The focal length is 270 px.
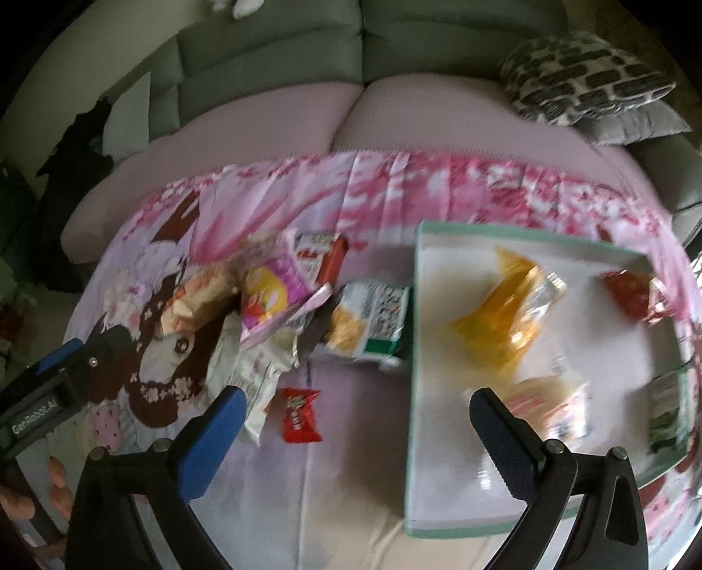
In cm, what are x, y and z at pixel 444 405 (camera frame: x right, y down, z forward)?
(6.1, 6.6, 17.0)

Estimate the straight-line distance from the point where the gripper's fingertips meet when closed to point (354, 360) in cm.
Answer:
4.3

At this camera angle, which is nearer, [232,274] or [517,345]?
[517,345]

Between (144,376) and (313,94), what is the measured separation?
2.492 ft

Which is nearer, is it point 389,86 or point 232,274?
point 232,274

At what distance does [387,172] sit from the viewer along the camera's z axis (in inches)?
11.82

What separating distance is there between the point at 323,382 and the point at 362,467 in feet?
0.222

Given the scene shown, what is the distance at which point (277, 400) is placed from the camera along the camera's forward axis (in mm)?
189

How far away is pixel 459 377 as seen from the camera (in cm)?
17.7

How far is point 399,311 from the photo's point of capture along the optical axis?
181 millimetres

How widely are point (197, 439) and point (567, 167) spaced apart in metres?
0.521

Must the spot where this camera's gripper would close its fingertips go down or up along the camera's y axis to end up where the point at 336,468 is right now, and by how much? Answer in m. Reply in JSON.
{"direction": "down", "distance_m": 0.072}

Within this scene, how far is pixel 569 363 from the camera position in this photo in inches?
6.43

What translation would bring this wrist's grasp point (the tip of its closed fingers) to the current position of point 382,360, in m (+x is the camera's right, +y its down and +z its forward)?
(0.015, -0.005, 0.037)

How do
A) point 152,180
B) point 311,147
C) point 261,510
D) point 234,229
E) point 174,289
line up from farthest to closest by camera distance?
point 152,180 → point 311,147 → point 234,229 → point 174,289 → point 261,510

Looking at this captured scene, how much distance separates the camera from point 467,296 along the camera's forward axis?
0.673ft

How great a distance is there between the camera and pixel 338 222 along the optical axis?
265 mm

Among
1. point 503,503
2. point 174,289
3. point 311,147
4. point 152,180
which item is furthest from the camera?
point 152,180

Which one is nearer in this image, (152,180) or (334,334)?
(334,334)

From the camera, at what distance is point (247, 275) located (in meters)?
0.172

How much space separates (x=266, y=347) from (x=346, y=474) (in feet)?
0.333

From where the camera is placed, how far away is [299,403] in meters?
0.176

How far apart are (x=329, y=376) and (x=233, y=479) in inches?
4.52

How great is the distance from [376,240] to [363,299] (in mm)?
82

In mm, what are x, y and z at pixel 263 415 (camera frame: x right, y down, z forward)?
(-65, 75, 172)

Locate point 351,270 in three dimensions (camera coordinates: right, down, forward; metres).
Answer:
(-0.004, -0.034, 0.236)

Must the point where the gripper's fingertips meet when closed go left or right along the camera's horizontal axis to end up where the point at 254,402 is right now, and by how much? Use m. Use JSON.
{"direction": "left", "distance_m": 0.070}
